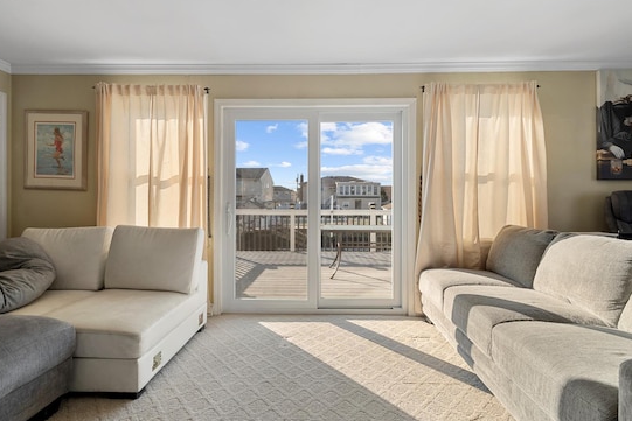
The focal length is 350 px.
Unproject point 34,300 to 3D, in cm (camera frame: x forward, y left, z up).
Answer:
(240, 193, -61)

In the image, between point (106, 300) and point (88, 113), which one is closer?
point (106, 300)

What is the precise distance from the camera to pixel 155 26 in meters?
2.56

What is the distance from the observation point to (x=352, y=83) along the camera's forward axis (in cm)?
332

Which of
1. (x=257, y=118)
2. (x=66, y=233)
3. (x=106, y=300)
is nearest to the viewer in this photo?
(x=106, y=300)

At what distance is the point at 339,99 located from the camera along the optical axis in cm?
330

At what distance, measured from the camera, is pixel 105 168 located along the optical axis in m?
3.26

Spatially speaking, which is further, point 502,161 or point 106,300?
point 502,161

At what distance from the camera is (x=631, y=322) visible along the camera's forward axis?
1.74 metres

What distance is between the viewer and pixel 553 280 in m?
2.31

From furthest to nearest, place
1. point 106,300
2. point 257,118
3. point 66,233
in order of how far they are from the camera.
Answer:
point 257,118 → point 66,233 → point 106,300

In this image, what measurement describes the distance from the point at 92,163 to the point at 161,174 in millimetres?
768

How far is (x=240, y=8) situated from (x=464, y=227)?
8.52ft

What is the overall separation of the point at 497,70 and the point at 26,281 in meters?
4.20

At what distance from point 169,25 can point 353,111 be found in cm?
173

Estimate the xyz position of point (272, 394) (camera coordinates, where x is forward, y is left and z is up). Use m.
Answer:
(2.06, 0.25, -1.08)

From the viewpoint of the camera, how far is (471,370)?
2.27 metres

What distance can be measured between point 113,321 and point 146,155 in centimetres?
176

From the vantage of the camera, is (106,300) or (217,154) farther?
(217,154)

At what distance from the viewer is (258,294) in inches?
138

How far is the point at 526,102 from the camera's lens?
3.14 metres

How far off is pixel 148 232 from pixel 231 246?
0.82 metres

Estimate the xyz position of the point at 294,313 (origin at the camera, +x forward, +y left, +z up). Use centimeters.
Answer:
(343, 21, -101)
